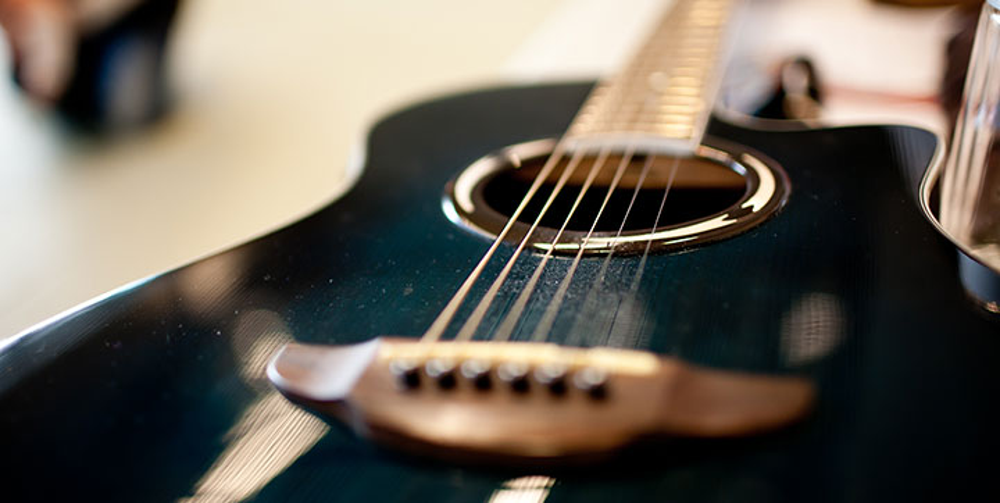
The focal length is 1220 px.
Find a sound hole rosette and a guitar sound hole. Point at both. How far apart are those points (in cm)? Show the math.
Sound hole rosette: at (628, 241), depth ≈ 42.9 cm
Guitar sound hole: at (624, 218), depth ≈ 46.3 cm
Offset in the image plane ≈ 0.9 cm
Depth offset = 46.3 − 42.9 = 3.4 cm
Total distance = √(offset in the image plane² + depth offset²) = √(0.9² + 3.4²) = 3.5 cm
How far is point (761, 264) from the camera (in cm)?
41.3
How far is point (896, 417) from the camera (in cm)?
34.5
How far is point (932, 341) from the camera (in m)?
0.372
